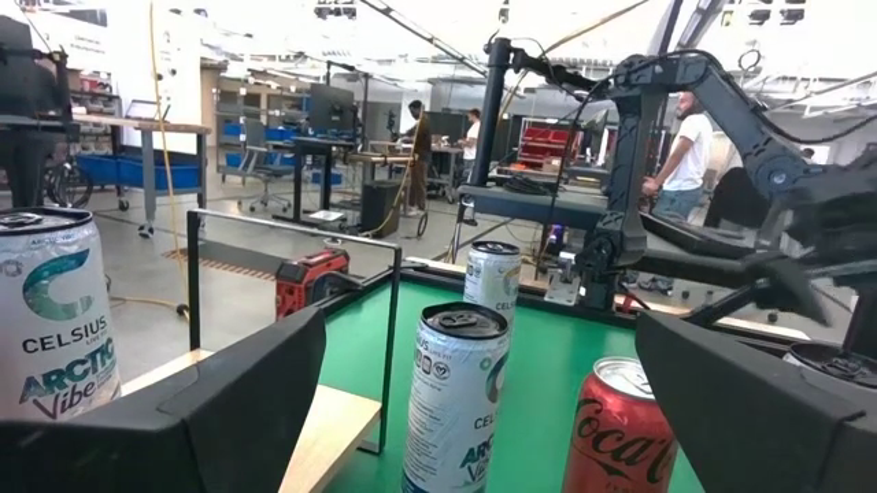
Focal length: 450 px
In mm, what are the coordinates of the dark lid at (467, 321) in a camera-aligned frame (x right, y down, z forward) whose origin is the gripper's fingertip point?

(5, 23, 157)

